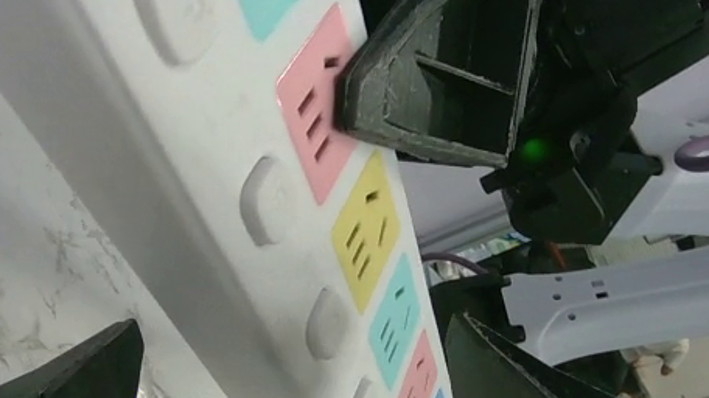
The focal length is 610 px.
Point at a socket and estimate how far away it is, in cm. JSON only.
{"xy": [305, 87], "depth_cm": 13.1}
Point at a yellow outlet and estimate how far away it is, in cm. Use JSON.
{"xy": [367, 227], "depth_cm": 16.5}
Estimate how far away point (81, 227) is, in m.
0.334
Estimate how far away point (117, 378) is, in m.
0.129
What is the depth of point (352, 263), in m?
0.160
